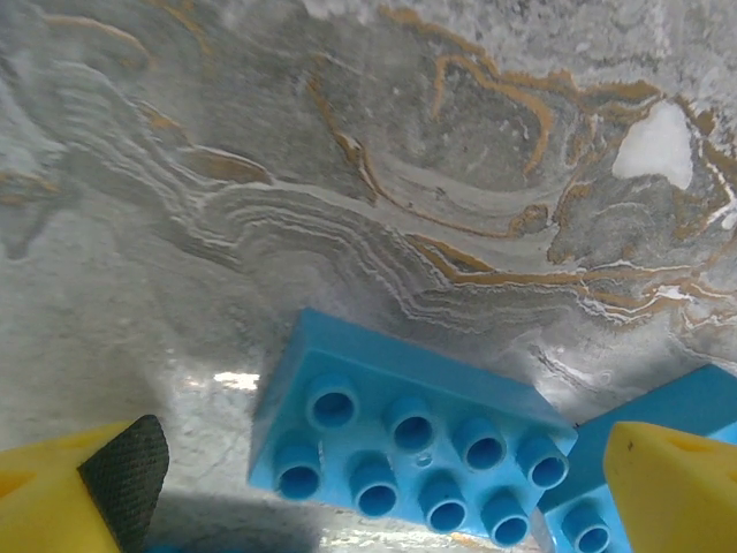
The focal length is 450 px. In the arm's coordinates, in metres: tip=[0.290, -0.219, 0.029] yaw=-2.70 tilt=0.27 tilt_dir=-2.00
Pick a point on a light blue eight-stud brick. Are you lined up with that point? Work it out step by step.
Light blue eight-stud brick: pixel (415, 438)
Where the gripper would land: (380, 447)
Error right in the image ~ 0.006 m
Error up in the image ~ 0.006 m
Image right, in the arm's axes = (cos(yaw), sin(yaw)) = (cos(-2.70), sin(-2.70)) = (-0.904, -0.427)
Image up, in the arm's axes = (-sin(yaw), cos(yaw)) = (0.427, -0.904)
Move = error right * image right + error up * image up = 0.006 * (-0.904, -0.427) + 0.006 * (0.427, -0.904) = (-0.003, -0.008) m
Target = tip + move = (0.290, -0.219) + (-0.003, -0.008) = (0.287, -0.227) m
Length of the move = sqrt((-0.003)**2 + (-0.008)**2) = 0.009 m
Lined up (within 0.02 m)? 0.009 < 0.02, so yes
